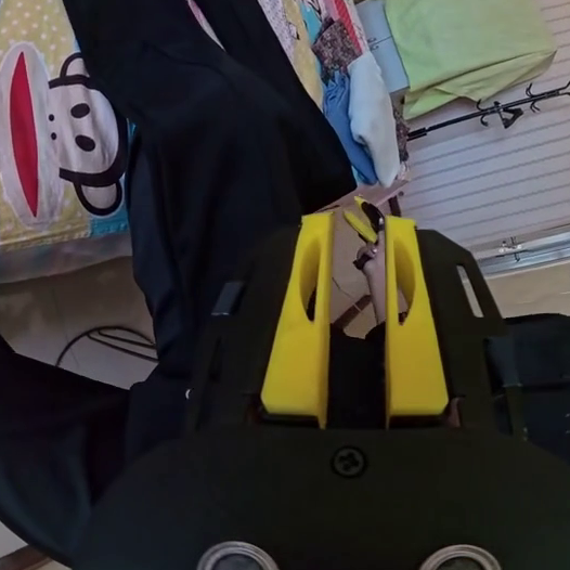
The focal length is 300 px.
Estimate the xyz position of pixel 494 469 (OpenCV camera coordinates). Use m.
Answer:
(0.036, 0.037, 0.043)

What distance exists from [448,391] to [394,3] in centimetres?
224.2

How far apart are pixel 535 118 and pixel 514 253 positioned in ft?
3.328

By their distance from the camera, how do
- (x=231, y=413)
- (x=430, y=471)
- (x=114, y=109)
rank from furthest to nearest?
(x=114, y=109) > (x=231, y=413) > (x=430, y=471)

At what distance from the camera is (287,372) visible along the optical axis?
75 mm

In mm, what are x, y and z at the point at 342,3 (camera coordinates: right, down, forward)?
(152, -1029, 801)

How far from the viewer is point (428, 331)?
0.243 feet

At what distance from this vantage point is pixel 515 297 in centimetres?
97.4

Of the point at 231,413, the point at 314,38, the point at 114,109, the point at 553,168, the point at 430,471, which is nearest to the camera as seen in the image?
the point at 430,471

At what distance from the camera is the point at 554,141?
4.216 ft

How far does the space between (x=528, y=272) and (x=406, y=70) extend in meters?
1.383

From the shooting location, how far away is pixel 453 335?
7.1 centimetres

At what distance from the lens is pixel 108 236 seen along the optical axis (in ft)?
1.155

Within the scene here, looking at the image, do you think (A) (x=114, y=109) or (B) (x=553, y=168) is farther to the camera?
(B) (x=553, y=168)

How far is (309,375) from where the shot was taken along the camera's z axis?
0.240 feet

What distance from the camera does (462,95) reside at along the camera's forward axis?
1.421 m

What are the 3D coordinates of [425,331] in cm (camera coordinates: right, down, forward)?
(3.6, 1.3, 7.4)

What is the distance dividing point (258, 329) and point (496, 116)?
2181mm

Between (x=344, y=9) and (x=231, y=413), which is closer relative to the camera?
(x=231, y=413)

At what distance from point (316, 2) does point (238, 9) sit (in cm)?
50.4

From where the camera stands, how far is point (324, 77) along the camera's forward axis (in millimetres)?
653

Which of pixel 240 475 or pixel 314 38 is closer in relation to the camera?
pixel 240 475

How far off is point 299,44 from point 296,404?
78.5cm
